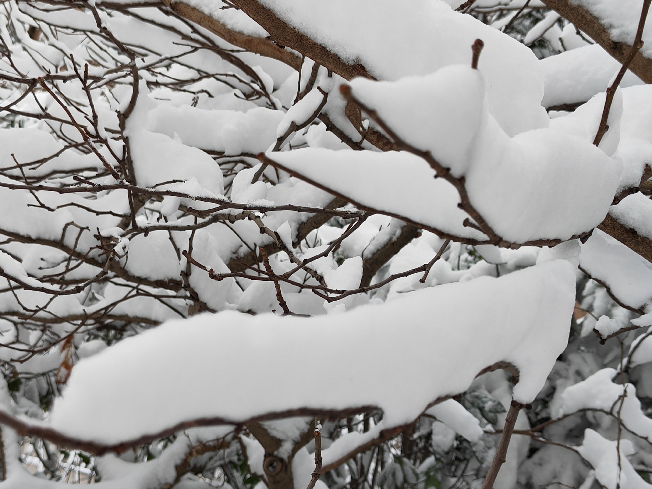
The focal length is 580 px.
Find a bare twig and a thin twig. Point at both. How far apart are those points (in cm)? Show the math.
Bare twig: pixel (274, 281), depth: about 59.5 cm
Thin twig: pixel (433, 261), depth: about 56.3 cm
Gap across the image: about 15.9 cm
Depth gap = 59.5 - 56.3 = 3.2 cm
Total distance = sqrt(gap across the image^2 + depth gap^2) = sqrt(15.9^2 + 3.2^2) = 16.2 cm
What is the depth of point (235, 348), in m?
0.304
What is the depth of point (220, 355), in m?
0.301
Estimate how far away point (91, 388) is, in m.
0.285
